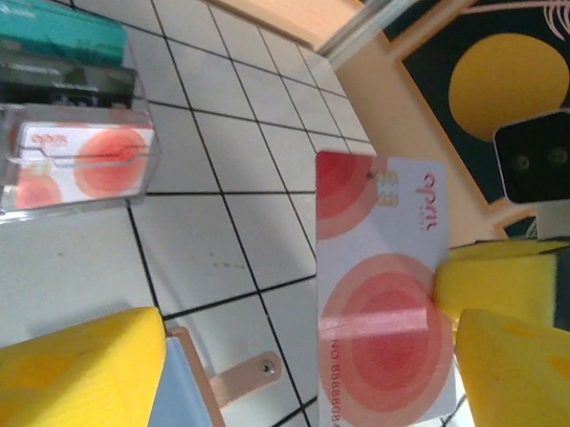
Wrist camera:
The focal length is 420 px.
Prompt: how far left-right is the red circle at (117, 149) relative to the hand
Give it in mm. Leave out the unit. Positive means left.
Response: 130

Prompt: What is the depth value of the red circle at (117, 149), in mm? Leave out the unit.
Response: 285

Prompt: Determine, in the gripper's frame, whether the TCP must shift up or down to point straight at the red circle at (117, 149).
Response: down

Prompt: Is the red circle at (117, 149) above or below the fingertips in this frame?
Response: above

